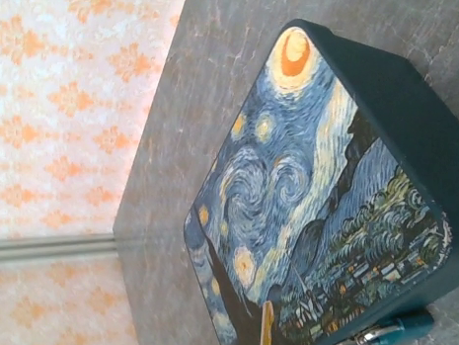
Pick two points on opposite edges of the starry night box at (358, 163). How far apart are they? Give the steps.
True size ≈ 18.2 cm
Edge pixels: (193, 263), (448, 109)
Apparent size = √((448 - 193)² + (263 - 109)²) = 298 px
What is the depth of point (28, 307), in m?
0.685
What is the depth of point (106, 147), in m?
0.603
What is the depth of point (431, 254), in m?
0.124
